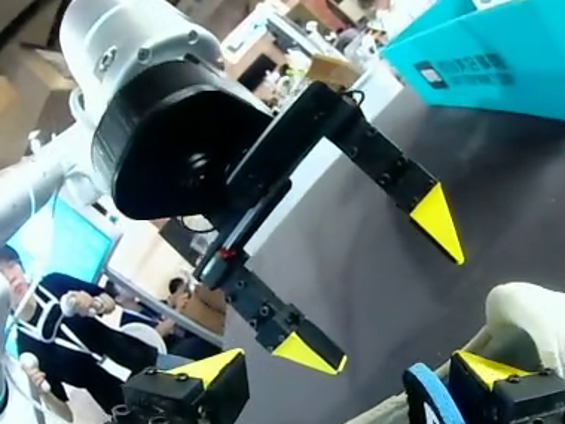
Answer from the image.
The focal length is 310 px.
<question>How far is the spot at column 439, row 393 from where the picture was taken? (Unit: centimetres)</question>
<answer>roughly 6.7 centimetres</answer>
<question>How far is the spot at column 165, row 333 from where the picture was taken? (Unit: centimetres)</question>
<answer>roughly 180.9 centimetres</answer>
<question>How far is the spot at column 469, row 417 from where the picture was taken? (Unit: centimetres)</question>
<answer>roughly 6.8 centimetres</answer>
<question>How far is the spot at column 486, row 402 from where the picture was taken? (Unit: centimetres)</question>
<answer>roughly 6.1 centimetres</answer>
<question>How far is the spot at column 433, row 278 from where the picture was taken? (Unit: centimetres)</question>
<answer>roughly 26.4 centimetres</answer>
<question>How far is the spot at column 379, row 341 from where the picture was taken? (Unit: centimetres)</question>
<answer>roughly 27.2 centimetres</answer>
